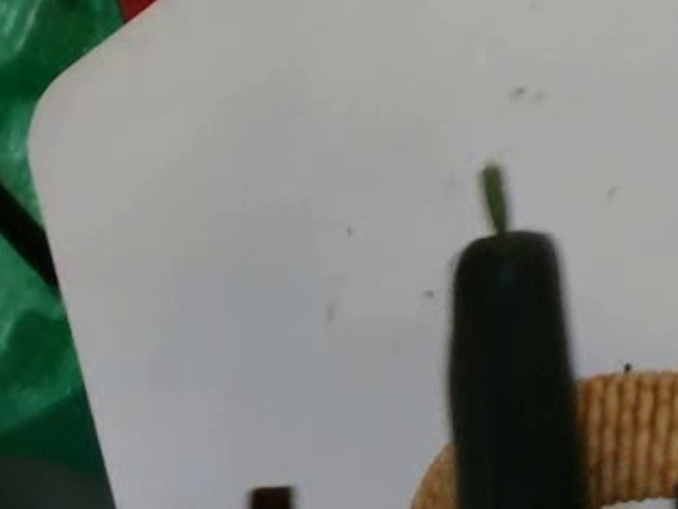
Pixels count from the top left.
[request] Let me know the depth of the cucumber at <525, 458>.
a) 329 mm b) 150 mm c) 222 mm
[reply] c
[request] Which is nearer in depth, the point at <622, 401> or the point at <154, 68>?
a) the point at <154, 68> b) the point at <622, 401>
[reply] b
[request] Tell me the distance between the camera and the point at <293, 291>.
a) 1302 mm b) 469 mm c) 782 mm
[reply] b
[request] What depth would a depth sensor at the camera report for the point at <215, 492>?
a) 266 mm b) 799 mm c) 461 mm d) 154 mm
[reply] c
[request] depth from camera for the point at <22, 475>
a) 3197 mm b) 672 mm c) 1466 mm
[reply] b
[request] Measure the point at <293, 291> to the cucumber at <525, 458>, straight line.
a) 147 mm b) 253 mm c) 433 mm d) 742 mm
[reply] b
[request] Quick check: how far is the point at <622, 401> from the point at <154, 68>?
a) 338 mm b) 166 mm
[reply] a
[request] What depth does the camera see the point at <280, 211> at?
a) 278 mm b) 483 mm
[reply] b
